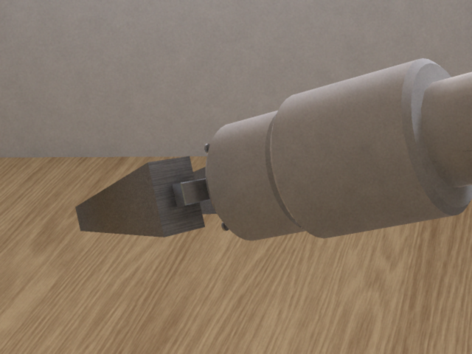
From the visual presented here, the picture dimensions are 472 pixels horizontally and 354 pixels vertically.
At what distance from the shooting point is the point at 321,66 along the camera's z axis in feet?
8.611

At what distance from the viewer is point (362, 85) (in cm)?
42.9

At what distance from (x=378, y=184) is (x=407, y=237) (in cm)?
194.8

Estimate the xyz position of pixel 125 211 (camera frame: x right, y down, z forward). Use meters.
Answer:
(-0.054, 0.017, 0.480)

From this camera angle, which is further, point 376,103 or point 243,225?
point 243,225

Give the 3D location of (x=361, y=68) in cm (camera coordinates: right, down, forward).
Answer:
(33.6, -29.1, 262.4)

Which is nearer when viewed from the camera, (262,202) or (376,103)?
(376,103)

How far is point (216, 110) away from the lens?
2.687 metres

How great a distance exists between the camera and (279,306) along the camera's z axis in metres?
2.075

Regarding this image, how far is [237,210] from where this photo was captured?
46.7cm

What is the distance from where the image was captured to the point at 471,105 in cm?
40.0

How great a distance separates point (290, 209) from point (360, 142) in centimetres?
5.0

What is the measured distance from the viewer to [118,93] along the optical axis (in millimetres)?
2670

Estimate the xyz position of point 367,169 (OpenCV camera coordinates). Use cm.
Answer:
(5.6, -0.3, 41.6)

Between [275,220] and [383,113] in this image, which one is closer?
[383,113]

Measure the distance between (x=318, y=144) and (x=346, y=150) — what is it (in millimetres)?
14

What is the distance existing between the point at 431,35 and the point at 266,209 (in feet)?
7.264

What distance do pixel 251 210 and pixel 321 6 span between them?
2149 mm

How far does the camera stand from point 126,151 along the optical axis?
2747mm

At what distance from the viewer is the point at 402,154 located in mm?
406

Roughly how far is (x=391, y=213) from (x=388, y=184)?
1.8cm
